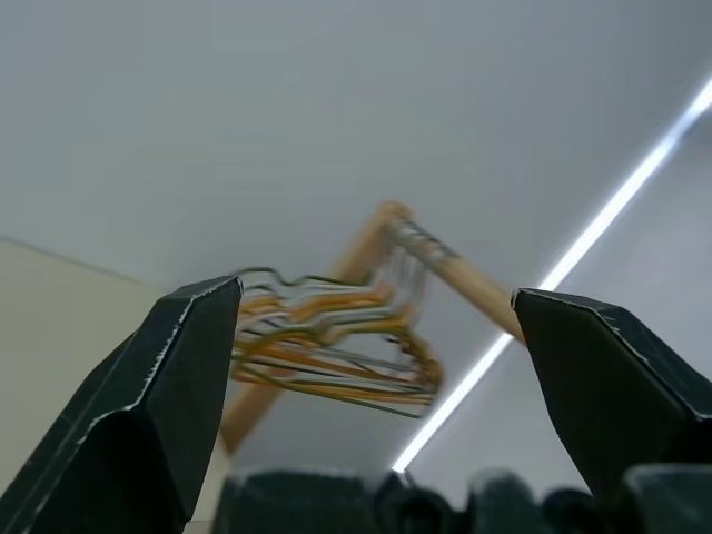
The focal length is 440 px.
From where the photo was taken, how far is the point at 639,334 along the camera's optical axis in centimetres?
7.1

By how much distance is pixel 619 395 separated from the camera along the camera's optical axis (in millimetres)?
69

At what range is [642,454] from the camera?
0.07m

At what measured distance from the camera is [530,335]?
100mm

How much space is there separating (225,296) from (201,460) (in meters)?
0.03

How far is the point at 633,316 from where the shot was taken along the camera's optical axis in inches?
2.94

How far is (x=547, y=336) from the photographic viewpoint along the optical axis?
0.09 m

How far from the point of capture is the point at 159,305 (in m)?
0.07

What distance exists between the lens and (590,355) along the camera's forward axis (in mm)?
76

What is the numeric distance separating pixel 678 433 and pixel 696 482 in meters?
0.01

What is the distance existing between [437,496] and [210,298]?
0.167ft

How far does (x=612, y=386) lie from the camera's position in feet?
0.23

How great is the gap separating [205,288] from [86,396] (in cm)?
2.9

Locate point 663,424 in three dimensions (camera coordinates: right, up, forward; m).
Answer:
(0.045, -0.022, 0.061)

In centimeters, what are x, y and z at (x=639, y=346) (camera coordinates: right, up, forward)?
(4.5, -1.3, 6.8)

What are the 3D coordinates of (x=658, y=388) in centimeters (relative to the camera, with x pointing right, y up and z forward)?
(4.4, -1.8, 6.2)
